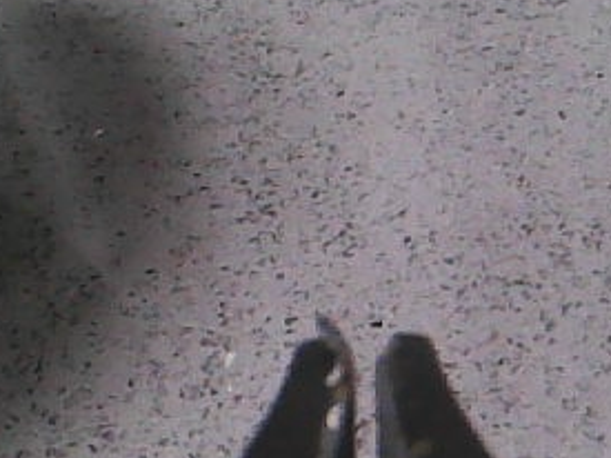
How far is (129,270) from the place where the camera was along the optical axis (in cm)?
27.8

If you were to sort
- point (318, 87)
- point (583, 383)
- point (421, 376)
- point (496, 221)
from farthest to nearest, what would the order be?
point (318, 87)
point (496, 221)
point (583, 383)
point (421, 376)

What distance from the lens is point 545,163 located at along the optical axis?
0.28 m

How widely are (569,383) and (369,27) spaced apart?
13.8cm

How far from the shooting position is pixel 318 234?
0.28 m

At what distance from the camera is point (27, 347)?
26.6 centimetres

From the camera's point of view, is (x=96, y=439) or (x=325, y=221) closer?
(x=96, y=439)

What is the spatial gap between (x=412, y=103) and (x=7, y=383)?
13.1cm

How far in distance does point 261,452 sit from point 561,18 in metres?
0.26

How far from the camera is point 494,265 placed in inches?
10.42

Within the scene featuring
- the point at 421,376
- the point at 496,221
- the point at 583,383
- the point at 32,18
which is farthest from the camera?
the point at 32,18

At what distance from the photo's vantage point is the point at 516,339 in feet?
0.82

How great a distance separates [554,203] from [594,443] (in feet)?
0.22

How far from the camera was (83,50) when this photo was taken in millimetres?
343

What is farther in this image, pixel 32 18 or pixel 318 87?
pixel 32 18

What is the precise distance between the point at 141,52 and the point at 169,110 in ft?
0.10

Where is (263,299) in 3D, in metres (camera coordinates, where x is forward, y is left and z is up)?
(0.267, 0.010, -0.017)

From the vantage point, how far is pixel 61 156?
0.31m

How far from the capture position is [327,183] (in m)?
0.29

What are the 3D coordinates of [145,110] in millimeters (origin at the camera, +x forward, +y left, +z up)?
(319, 47, 35)

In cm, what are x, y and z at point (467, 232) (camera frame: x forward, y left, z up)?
(27.3, -4.1, -0.1)

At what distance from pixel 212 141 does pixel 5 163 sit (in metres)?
0.06

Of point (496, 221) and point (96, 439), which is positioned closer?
point (96, 439)
